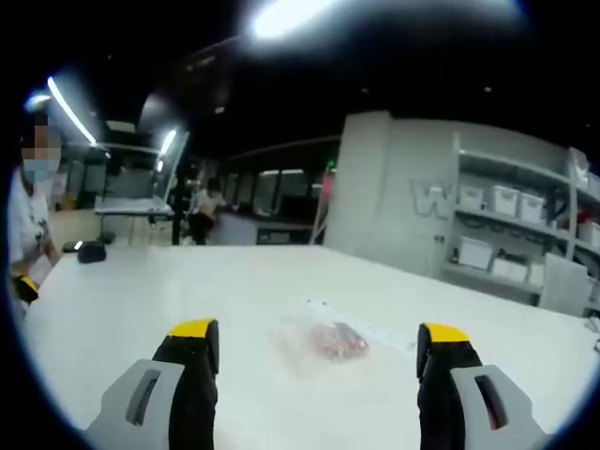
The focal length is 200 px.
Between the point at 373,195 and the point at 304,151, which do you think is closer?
the point at 373,195

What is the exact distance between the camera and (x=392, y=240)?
264.9 centimetres

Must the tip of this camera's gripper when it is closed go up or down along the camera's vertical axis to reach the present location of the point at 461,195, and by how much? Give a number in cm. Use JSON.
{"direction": "up", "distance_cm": 45.7}

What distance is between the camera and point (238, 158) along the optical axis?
4.456 meters

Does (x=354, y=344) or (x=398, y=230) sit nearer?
(x=354, y=344)

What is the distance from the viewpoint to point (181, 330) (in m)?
0.077

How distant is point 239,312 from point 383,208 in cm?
275.4

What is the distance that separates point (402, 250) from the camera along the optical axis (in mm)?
2545

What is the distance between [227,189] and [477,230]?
16.726 ft

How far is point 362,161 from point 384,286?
99.47 inches

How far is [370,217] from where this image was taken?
2671 millimetres

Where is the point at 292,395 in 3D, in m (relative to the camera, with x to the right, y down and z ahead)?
(-0.022, 0.172, 0.156)

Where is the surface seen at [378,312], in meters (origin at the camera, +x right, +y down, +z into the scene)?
(0.146, 0.179, 0.399)

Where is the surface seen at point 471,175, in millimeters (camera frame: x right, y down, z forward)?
(2089, -741, 1923)

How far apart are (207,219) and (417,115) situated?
3617 mm

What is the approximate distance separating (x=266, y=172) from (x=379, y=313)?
13.816 ft

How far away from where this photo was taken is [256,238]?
2.233 metres

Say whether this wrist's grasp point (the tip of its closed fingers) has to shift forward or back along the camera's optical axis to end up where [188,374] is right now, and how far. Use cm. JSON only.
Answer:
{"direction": "back", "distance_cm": 7.9}

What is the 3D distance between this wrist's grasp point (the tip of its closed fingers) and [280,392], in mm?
127

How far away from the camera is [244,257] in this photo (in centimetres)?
64.9

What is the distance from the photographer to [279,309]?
349mm

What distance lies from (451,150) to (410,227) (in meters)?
1.327

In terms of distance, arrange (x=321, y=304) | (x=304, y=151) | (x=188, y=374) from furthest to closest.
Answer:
(x=304, y=151), (x=321, y=304), (x=188, y=374)

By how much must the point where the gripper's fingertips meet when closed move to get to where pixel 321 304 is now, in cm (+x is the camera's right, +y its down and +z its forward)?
(0.7, 10.0, 27.9)

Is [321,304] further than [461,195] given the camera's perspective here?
No

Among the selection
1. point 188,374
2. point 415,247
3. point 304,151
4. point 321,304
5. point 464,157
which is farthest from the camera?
point 304,151

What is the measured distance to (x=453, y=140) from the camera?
2.129m
